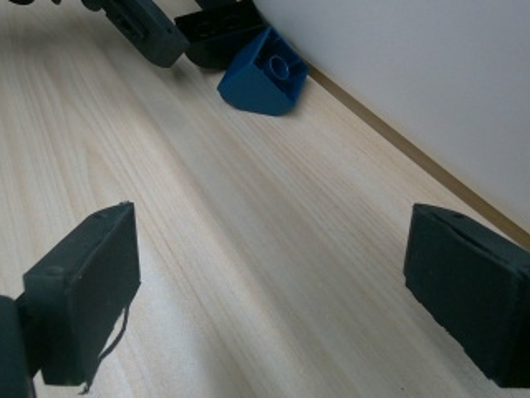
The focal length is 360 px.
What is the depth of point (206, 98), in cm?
20.5
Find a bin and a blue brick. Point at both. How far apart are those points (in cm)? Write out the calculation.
Bin: pixel (471, 108), depth ≈ 12.5 cm
Blue brick: pixel (262, 78), depth ≈ 17.3 cm
Difference across the image ≈ 7.4 cm
Depth difference = 17.3 - 12.5 = 4.8 cm
Total distance = sqrt(difference across the image^2 + depth difference^2) = sqrt(7.4^2 + 4.8^2) = 8.8 cm
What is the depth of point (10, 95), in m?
0.228
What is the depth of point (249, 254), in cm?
14.9
